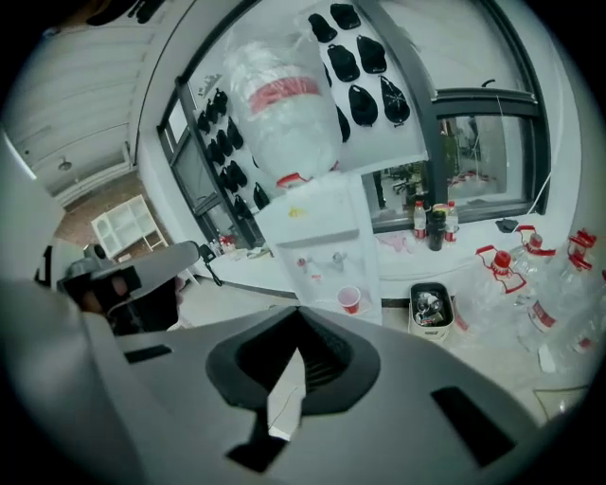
> From where the camera is, is the spot at pixel (300, 123) the more distant one compared to the spot at pixel (365, 301)? Write 1 for yes and 0 for no.
0
> From where the camera is, is the spot at pixel (401, 300) the more distant one compared to the cup near (350, 301)? Write 1 for yes and 0 for no.
1
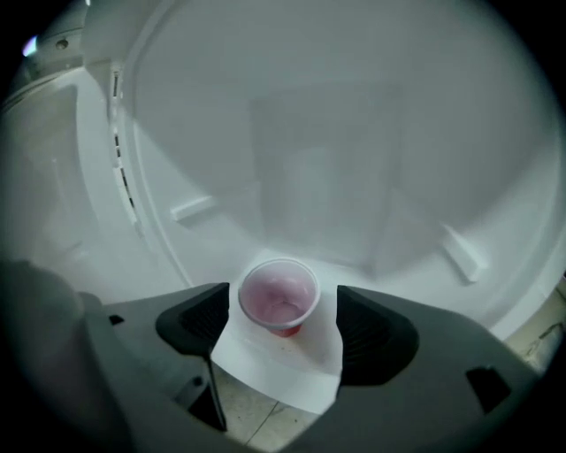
> From where the camera is, is the spot at pixel (365, 279) the more distant one compared to the spot at pixel (225, 318)? Write 1 for yes and 0 for no.
1
